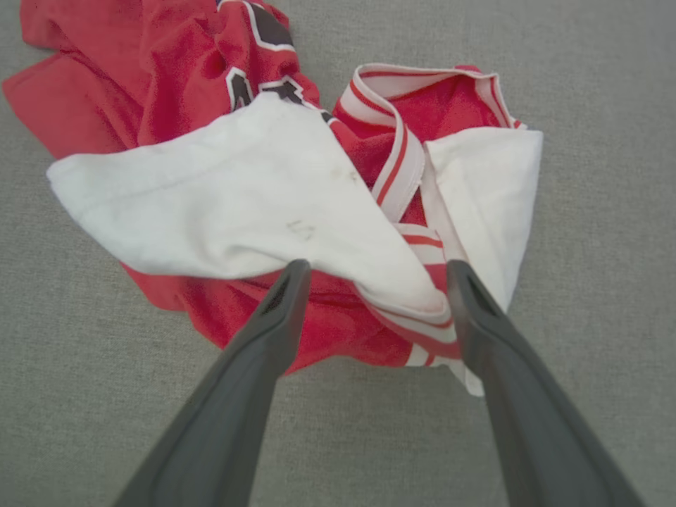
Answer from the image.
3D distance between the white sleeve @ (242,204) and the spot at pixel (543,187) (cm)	17.5
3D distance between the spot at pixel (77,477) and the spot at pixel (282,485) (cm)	10.0
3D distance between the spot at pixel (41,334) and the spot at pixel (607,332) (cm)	30.6
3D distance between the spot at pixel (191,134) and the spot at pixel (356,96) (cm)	8.0
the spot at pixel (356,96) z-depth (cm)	17.4
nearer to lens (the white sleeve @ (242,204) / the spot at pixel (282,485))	white sleeve @ (242,204)
